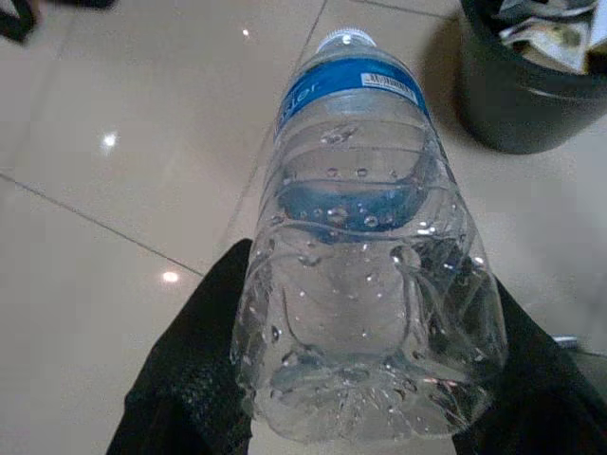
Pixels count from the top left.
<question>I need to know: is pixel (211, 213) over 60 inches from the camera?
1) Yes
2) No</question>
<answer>2</answer>
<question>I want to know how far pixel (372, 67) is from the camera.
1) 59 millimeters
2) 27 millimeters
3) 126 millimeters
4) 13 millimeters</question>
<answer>3</answer>
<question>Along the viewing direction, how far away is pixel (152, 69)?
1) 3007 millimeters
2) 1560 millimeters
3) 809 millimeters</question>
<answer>3</answer>
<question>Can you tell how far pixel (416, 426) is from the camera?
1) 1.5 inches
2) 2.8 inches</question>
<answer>2</answer>
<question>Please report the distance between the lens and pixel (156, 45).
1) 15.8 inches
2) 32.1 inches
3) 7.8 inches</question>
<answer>2</answer>
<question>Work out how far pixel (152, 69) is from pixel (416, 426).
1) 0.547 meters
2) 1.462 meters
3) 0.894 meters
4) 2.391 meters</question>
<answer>3</answer>
